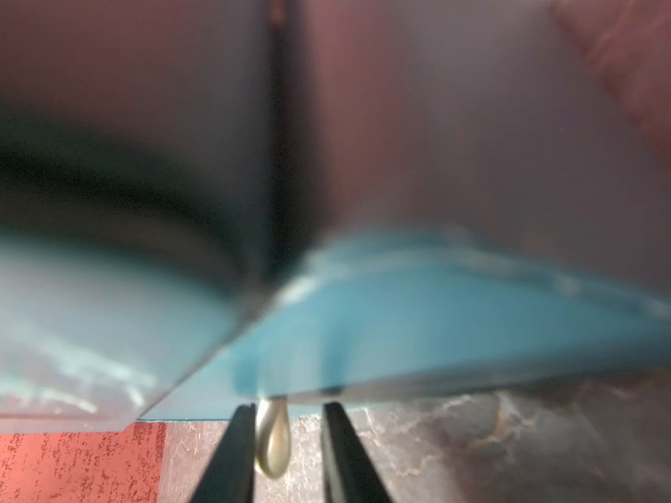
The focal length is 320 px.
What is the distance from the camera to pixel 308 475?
15.2 cm

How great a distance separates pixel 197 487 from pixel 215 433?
258 mm

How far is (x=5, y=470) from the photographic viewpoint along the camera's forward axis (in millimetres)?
426

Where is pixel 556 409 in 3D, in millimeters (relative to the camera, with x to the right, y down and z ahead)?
(46, 31, 79)

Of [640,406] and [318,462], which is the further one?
[318,462]

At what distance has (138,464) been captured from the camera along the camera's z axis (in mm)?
527

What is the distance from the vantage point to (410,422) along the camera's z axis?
0.359ft

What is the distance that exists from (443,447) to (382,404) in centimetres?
2.4

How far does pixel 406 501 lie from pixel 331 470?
0.042 meters

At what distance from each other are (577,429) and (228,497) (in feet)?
0.232

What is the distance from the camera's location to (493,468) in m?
0.087

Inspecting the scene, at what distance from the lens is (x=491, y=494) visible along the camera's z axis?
0.087 meters

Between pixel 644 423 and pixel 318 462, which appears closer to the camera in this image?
pixel 644 423

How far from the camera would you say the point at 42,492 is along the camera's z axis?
0.444 m

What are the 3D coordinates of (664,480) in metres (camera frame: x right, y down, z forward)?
(0.054, 0.035, 0.065)

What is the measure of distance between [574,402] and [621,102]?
6.0 cm

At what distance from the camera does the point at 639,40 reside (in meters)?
0.077

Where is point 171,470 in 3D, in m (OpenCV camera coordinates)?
(-0.227, 0.280, 0.424)

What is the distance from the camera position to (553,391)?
0.080 metres
